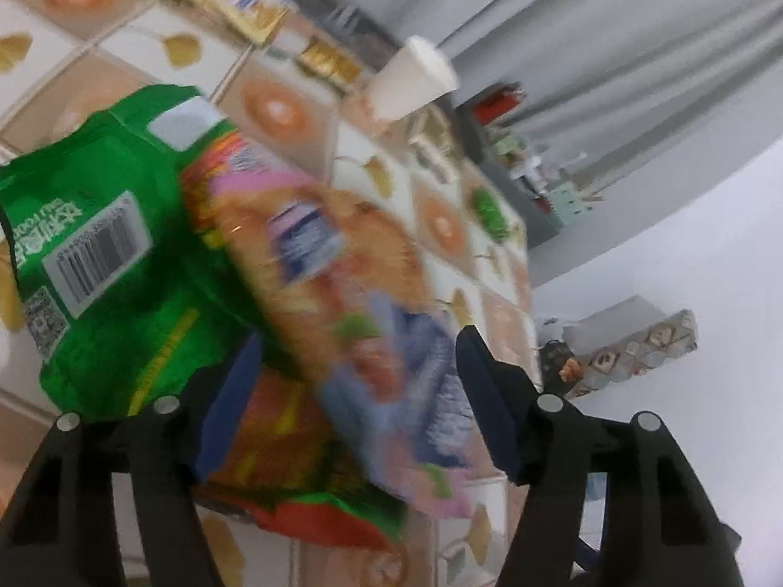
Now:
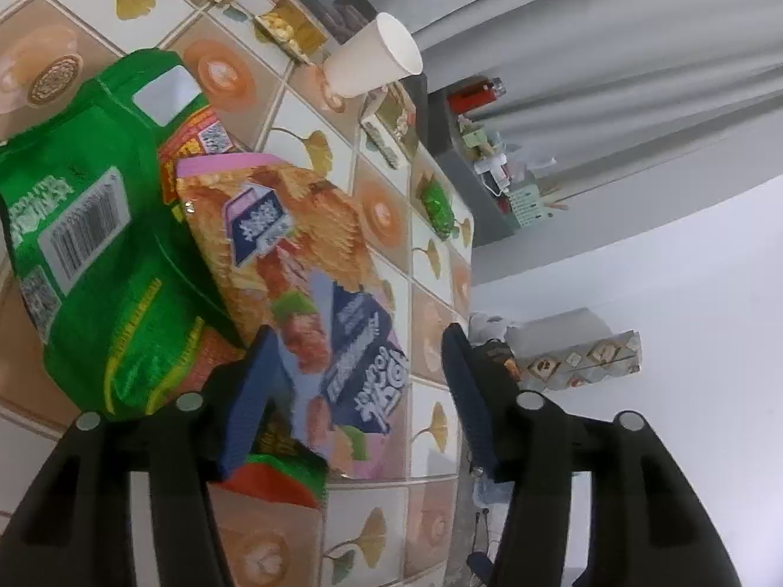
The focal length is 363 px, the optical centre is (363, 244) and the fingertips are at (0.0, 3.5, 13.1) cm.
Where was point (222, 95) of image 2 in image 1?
[284, 132]
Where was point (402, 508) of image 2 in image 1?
[501, 505]
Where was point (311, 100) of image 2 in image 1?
[362, 127]
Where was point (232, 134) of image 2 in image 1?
[300, 166]
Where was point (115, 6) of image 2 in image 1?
[166, 56]
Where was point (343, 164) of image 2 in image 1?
[402, 184]
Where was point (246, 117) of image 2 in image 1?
[310, 150]
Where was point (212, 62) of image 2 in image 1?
[268, 102]
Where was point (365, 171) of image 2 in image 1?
[422, 189]
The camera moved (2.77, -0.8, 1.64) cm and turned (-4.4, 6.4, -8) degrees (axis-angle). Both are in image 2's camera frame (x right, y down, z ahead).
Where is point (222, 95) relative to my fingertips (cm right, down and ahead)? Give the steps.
In image 1: (284, 132)
Lens distortion: too large to triangulate
Depth ≈ 23.3 cm
Right of the camera ≈ -10.2 cm
Down from the camera ≈ -10.7 cm
Offset = (right, down, depth) - fingertips = (-10.2, -10.7, 23.3) - (0.0, 3.5, 13.1) = (-10.2, -14.2, 10.2) cm
Is that point where the fingertips would close? no
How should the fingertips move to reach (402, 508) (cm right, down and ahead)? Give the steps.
In image 1: (501, 505)
Lens distortion: too large to triangulate
Depth ≈ 24.7 cm
Right of the camera ≈ 3.3 cm
Down from the camera ≈ 22.5 cm
Offset = (right, down, depth) - fingertips = (3.3, 22.5, 24.7) - (0.0, 3.5, 13.1) = (3.3, 19.0, 11.6) cm
Is that point where the fingertips would close? no
